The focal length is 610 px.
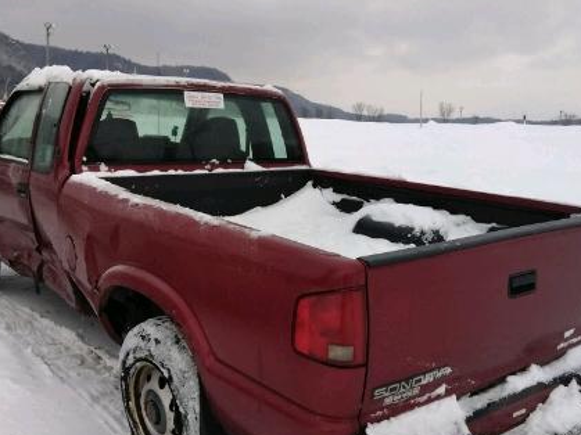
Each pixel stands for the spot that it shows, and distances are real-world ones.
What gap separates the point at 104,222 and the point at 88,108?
0.96m

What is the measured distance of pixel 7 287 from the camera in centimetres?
565

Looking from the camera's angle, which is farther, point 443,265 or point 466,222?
point 466,222

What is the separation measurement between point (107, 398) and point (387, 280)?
89.6 inches

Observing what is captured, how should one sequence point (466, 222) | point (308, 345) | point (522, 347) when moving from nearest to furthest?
point (308, 345) → point (522, 347) → point (466, 222)

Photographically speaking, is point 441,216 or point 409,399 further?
point 441,216

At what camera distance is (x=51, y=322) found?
476cm

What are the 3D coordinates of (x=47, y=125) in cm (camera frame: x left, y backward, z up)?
(160, -405, 61)

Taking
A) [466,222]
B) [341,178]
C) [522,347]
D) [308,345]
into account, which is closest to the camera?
[308,345]

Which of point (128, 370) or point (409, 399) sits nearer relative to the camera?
point (409, 399)

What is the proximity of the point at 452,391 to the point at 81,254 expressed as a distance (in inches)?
84.8

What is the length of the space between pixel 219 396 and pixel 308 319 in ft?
2.19

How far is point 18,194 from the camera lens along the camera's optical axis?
4263 millimetres

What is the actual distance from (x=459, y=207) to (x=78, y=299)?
2427 mm

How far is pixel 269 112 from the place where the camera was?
4775 millimetres

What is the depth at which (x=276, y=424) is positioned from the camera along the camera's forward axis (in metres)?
2.19

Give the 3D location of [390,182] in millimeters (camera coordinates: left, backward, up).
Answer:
(-671, -4161, 236)

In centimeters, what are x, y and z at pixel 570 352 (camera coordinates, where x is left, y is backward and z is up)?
(-129, -282, -62)

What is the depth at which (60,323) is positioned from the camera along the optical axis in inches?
187

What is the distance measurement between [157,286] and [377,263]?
113 centimetres

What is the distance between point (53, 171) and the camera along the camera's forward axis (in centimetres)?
377

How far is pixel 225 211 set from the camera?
4.21m

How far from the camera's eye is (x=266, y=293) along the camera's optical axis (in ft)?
7.06
